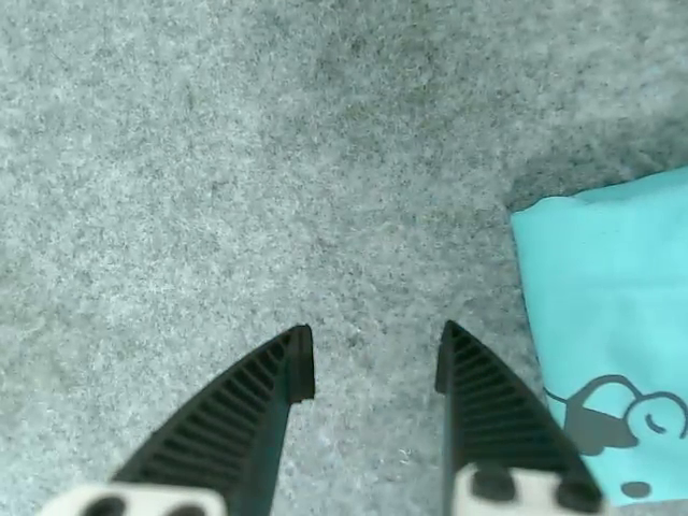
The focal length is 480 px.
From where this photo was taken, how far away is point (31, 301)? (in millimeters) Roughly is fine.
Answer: Approx. 216 mm
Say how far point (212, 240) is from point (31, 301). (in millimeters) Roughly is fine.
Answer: Approx. 87 mm
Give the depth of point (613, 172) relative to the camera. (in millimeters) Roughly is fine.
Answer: Approx. 198 mm
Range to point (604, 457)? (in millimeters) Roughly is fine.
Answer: Approx. 195 mm
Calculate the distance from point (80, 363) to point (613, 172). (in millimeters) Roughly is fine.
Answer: Approx. 245 mm
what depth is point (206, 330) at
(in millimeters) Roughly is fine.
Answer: Approx. 217 mm
